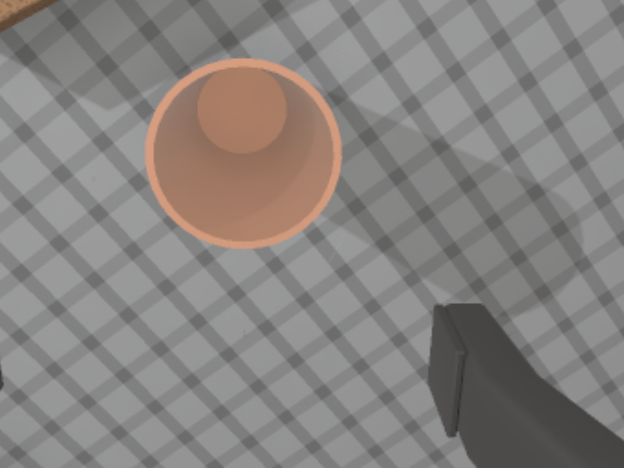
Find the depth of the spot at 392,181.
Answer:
Its depth is about 367 mm.
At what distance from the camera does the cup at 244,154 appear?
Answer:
Close to 347 mm.
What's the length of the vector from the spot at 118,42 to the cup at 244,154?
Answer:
About 81 mm, straight-line.
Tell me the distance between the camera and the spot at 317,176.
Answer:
Depth: 273 mm.
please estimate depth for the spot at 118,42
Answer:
About 327 mm.
